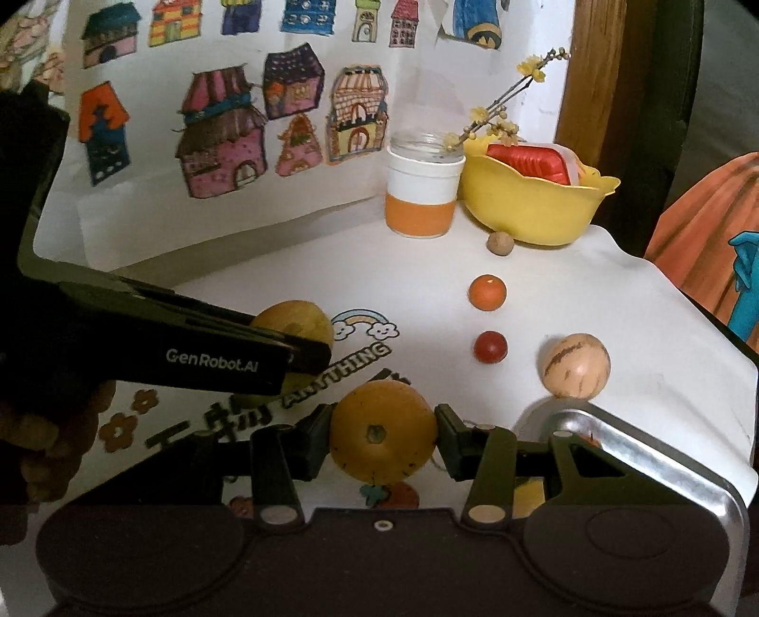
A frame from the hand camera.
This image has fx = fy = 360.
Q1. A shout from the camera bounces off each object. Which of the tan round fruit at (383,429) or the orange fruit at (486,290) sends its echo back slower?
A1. the orange fruit

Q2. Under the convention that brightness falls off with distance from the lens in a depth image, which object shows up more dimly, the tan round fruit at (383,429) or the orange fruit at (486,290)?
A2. the orange fruit

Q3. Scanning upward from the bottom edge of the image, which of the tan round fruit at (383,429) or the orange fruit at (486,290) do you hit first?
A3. the tan round fruit

